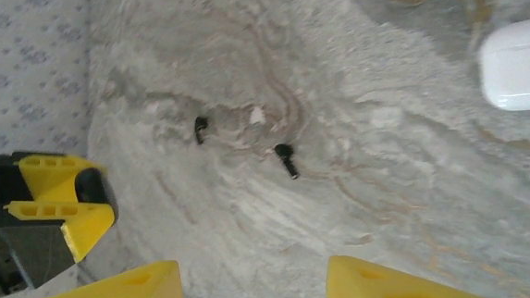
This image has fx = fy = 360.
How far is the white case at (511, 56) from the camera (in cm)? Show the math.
Actual size ≈ 4.3 cm
Opposite edges: (511, 24), (511, 110)
Apparent size = 110 - 24 = 86 px
Distance from the camera = focal length * actual size / apparent size = 360 * 4.3 / 86 = 18.0 cm
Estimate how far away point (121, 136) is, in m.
0.612
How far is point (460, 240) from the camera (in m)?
0.213
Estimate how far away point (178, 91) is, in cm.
46.9
